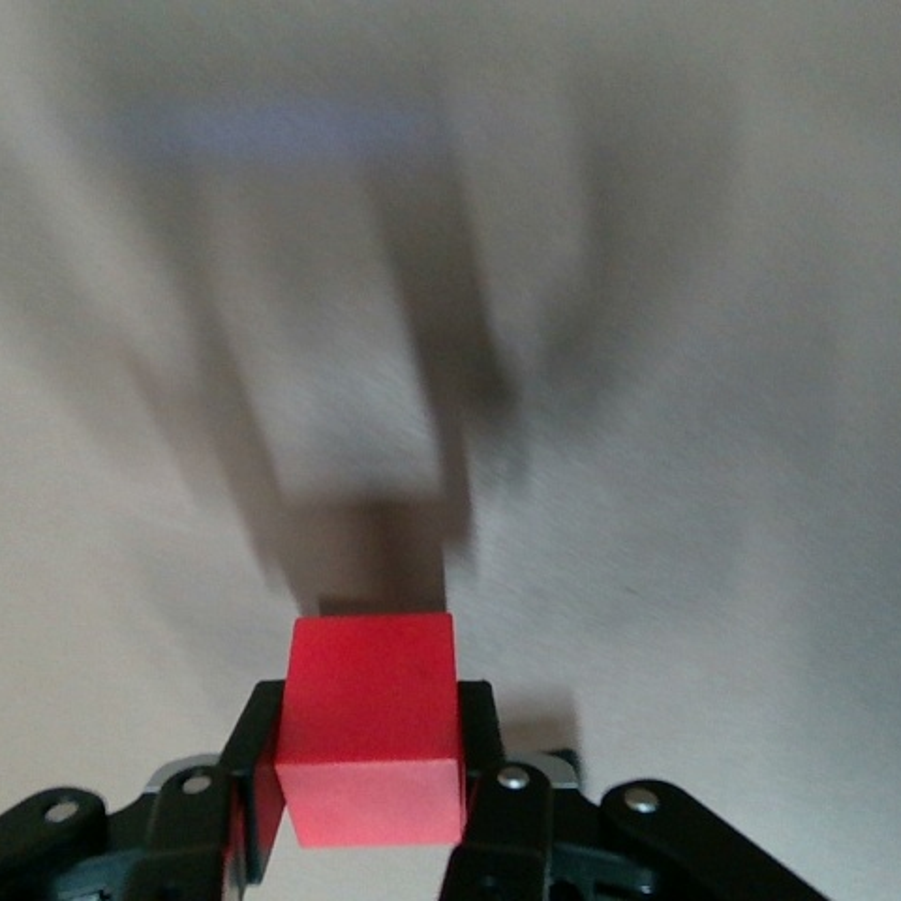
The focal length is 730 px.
The red cube measures 3.5 cm across.
